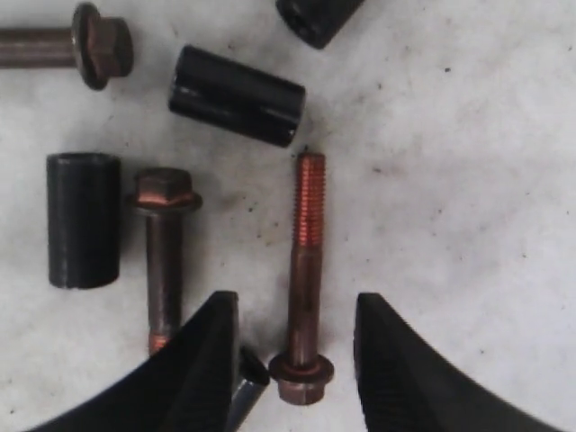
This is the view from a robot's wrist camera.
The direct distance between the copper bolt at (307, 287) and pixel (375, 126) works out to 5.3 centimetres.
From where the picture was taken, the sleeve at (83, 220) is about 11.4 centimetres away.
The camera sees the copper bolt at (307, 287) at a depth of 13.3 centimetres.
Pixel (375, 126) is at a depth of 13.6 centimetres.
The z-distance from the camera to pixel (375, 408) is 9.6 centimetres.
